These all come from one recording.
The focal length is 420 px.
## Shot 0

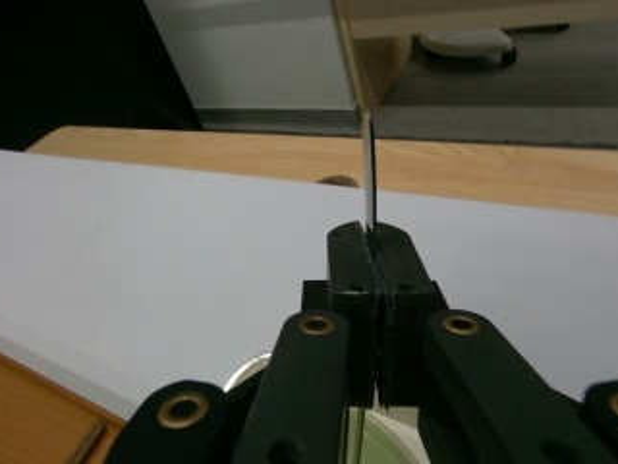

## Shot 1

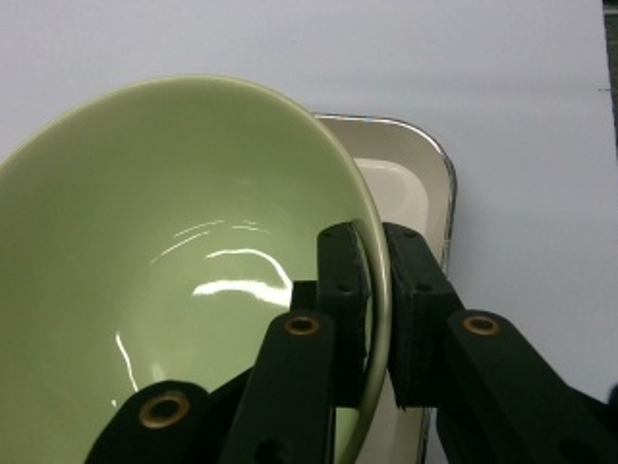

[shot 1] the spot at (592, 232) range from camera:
0.145 m
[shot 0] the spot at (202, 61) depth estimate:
1.662 m
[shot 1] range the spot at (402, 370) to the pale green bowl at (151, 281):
0.095 m
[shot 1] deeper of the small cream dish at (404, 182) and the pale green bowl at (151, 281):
The small cream dish
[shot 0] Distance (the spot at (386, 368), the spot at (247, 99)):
1.736 m
